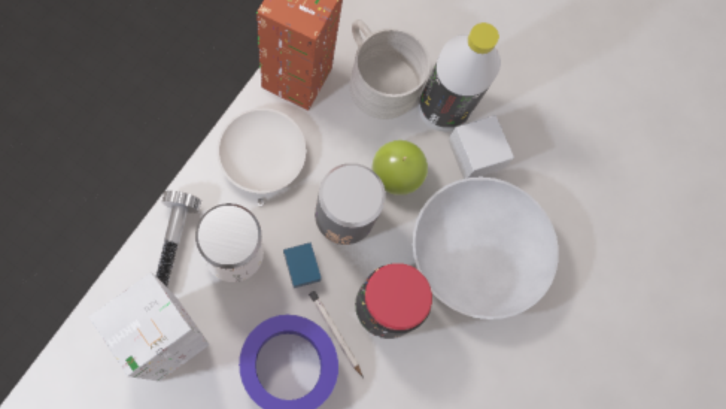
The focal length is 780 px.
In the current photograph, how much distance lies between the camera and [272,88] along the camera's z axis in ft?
3.266

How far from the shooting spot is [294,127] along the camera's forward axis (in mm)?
980

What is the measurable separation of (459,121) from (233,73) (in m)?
1.054

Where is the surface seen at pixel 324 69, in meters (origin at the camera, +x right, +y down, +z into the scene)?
(-0.048, -0.167, 0.964)

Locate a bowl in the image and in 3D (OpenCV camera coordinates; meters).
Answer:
[485, 248], at (0.146, 0.053, 0.986)

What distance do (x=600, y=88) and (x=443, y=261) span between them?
1.022 ft

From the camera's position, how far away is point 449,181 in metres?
1.007

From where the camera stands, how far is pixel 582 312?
3.228ft

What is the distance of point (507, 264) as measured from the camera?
0.984m

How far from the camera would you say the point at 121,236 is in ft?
5.889

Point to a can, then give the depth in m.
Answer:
(349, 203), 0.872 m

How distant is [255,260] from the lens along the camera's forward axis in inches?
34.69

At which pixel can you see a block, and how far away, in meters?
(480, 148), 0.968 meters

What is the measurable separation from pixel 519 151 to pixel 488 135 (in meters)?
0.072

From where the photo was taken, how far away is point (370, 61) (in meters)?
1.031

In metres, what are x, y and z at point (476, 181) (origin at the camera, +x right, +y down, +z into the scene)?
(0.134, -0.028, 0.969)
